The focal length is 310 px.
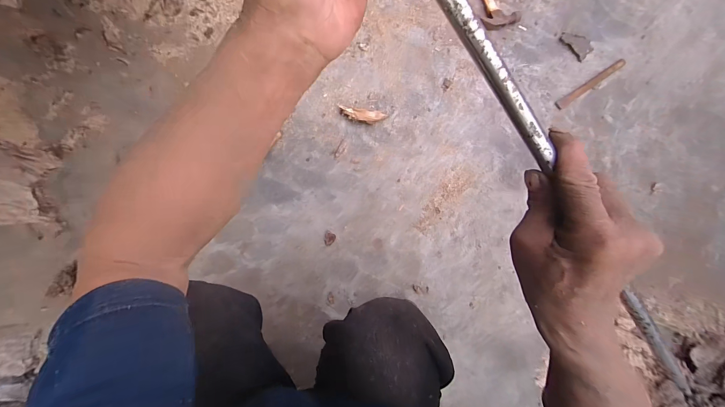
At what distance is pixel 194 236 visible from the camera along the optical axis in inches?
9.97

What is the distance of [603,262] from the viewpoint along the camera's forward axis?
0.192m

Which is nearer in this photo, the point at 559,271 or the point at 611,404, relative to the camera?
the point at 559,271

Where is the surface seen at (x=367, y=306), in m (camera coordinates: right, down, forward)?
(0.007, 0.132, 0.394)

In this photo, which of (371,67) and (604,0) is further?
(604,0)

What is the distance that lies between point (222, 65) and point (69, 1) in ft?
3.028

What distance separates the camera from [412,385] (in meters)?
0.337

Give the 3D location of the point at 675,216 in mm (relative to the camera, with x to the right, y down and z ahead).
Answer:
(830, 35, 811)

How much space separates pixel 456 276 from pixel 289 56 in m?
0.693

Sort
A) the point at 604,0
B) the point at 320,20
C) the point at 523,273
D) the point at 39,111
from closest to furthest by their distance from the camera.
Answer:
the point at 320,20, the point at 523,273, the point at 39,111, the point at 604,0

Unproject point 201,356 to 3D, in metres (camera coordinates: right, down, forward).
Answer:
(-0.179, 0.172, 0.342)

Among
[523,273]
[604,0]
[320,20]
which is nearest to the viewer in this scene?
[320,20]

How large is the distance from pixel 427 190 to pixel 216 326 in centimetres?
56.4

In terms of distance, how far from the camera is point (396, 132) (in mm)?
793

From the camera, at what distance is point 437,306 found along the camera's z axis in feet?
2.492

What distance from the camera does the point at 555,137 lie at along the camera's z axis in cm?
22.6

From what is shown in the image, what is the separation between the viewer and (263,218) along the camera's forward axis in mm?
739

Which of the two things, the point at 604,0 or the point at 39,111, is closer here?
the point at 39,111

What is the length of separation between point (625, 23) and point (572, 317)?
3.538 ft

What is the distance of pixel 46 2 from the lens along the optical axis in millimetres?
684

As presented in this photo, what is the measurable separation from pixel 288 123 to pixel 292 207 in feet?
0.688

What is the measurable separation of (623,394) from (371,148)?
63.3 cm

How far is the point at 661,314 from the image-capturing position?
0.803m
